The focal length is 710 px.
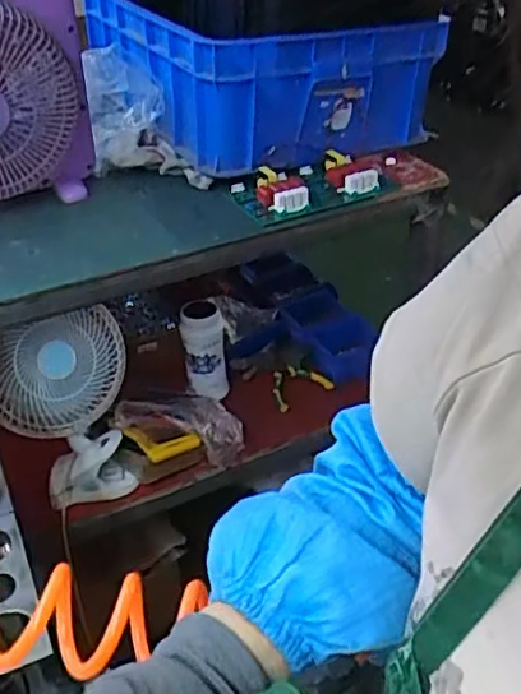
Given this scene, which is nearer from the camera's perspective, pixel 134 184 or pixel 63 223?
pixel 63 223

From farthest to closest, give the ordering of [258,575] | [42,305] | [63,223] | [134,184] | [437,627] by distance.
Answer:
[134,184] → [63,223] → [42,305] → [258,575] → [437,627]

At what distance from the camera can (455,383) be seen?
0.29m

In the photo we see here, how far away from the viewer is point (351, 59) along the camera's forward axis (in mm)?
1017

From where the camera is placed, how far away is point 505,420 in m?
0.27

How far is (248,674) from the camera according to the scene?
0.34 meters

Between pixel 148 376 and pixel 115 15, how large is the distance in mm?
664

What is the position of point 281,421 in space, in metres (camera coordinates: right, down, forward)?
(0.035, 0.126, 1.216)

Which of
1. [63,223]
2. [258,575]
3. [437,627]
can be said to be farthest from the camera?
[63,223]

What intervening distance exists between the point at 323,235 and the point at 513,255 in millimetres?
776

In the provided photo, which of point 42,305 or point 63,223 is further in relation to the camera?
point 63,223

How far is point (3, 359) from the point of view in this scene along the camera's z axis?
944 millimetres

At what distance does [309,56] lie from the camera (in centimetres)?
99.1

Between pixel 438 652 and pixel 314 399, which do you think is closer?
pixel 438 652

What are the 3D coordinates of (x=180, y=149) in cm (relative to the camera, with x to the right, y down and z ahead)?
(-12.1, -30.0, 106.7)

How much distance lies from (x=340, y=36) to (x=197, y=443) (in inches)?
25.16

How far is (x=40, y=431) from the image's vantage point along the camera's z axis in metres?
1.01

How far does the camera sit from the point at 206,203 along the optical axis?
100.2 cm

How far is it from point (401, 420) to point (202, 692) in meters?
0.15

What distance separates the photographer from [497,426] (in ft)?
0.88

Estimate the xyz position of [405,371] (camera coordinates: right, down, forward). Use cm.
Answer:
(7.4, 1.3, 36.6)

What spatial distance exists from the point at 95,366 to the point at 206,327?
0.766 ft

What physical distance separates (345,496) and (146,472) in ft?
2.39
